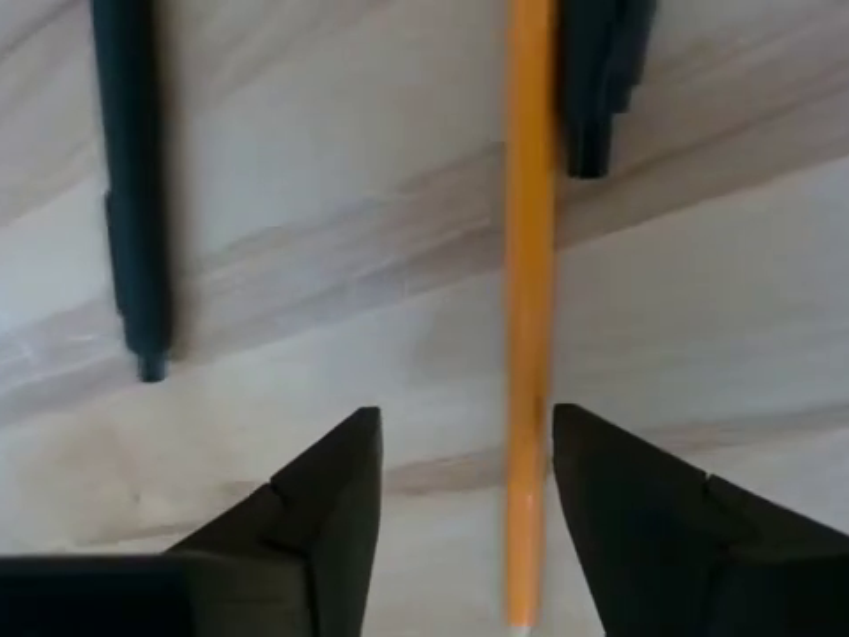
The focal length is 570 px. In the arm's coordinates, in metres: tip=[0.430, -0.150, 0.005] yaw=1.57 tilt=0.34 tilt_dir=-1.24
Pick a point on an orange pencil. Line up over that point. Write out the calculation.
Orange pencil: pixel (533, 130)
Spot straight below the gripper: (474, 396)
Gap right in the image ≈ 0.007 m
Gap up in the image ≈ 0.054 m
Image right, in the arm's axes = (cos(yaw), sin(yaw)) = (cos(1.57), sin(1.57)) = (0.001, 1.000)
Image up, in the arm's axes = (-sin(yaw), cos(yaw)) = (-1.000, 0.001)
Move = gap right * image right + gap up * image up = 0.007 * (0.001, 1.000) + 0.054 * (-1.000, 0.001) = (-0.054, 0.007) m
New position = tip + move = (0.430, -0.150) + (-0.054, 0.007) = (0.376, -0.143) m
Distance to move = sqrt((-0.054)^2 + 0.007^2) = 0.054 m
Lined up to begin with (within 0.02 m)? 0.054 >= 0.02, so no
